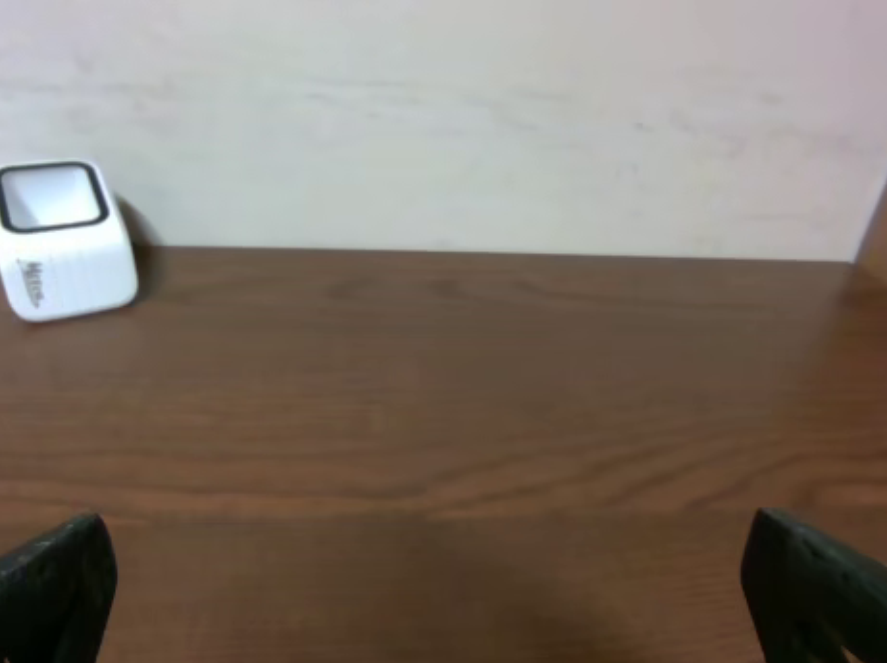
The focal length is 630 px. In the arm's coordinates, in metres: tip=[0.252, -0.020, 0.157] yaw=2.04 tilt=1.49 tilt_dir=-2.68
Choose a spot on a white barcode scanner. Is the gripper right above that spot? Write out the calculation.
White barcode scanner: at (62, 243)
Going straight down, the gripper lands: below the picture
Gap right in the picture ≈ -0.256 m
Gap up in the picture ≈ 0.354 m
Picture right, in the arm's axes = (cos(yaw), sin(yaw)) = (cos(2.04), sin(2.04)) = (-0.452, 0.892)
Picture up, in the arm's axes = (-sin(yaw), cos(yaw)) = (-0.892, -0.452)
Move = gap right × picture right + gap up × picture up = -0.256 × (-0.452, 0.892) + 0.354 × (-0.892, -0.452) = (-0.200, -0.388) m
Target = tip + move = (0.252, -0.020) + (-0.200, -0.388) = (0.052, -0.408) m
Length of the move = √((-0.200)² + (-0.388)²) = 0.437 m
Lined up (within 0.02 m)? 0.437 ≥ 0.02, so no
